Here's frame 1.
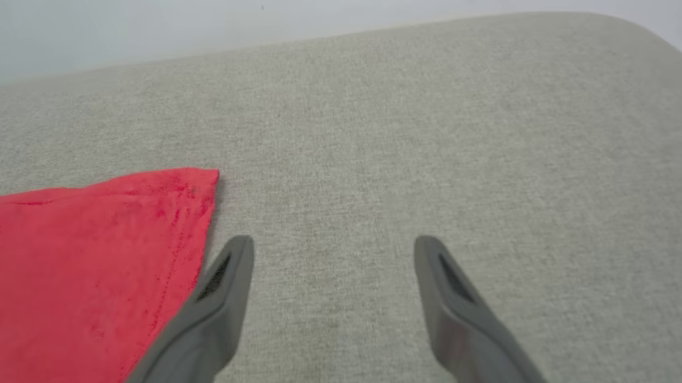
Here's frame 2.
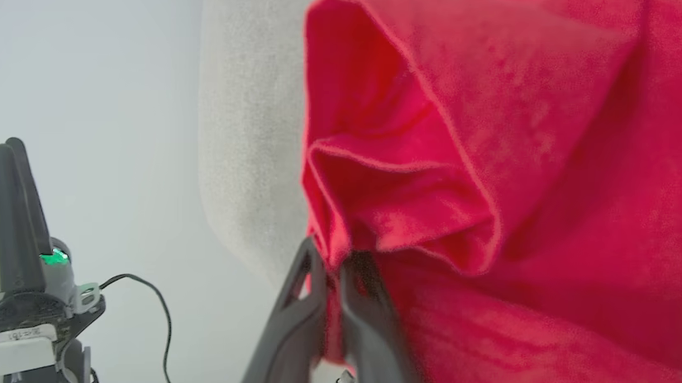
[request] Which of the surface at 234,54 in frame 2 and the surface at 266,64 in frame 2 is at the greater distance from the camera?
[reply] surface at 234,54 in frame 2
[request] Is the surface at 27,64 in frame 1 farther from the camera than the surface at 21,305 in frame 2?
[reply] yes
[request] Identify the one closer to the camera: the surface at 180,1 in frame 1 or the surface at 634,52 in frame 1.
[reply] surface at 634,52 in frame 1
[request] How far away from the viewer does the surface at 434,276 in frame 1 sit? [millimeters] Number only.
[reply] 90
